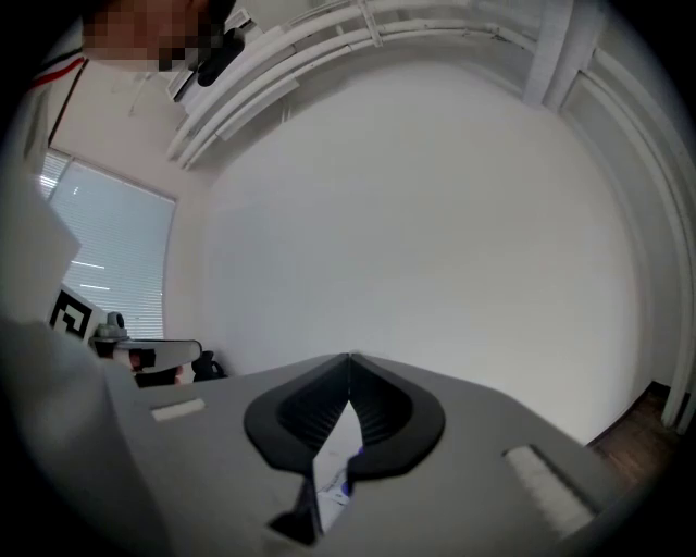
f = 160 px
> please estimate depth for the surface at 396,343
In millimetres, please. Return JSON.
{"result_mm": 531}
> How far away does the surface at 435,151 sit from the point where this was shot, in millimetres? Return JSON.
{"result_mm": 546}
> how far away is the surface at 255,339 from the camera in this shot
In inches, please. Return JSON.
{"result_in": 29.4}
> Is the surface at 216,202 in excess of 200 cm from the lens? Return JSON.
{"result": false}
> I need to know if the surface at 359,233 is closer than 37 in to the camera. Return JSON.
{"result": true}
